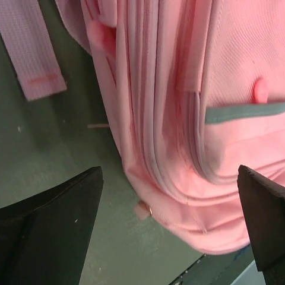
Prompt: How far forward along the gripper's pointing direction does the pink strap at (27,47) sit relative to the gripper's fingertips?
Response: ~5.2 cm

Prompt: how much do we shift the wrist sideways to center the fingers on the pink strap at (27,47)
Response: 8.7 cm left

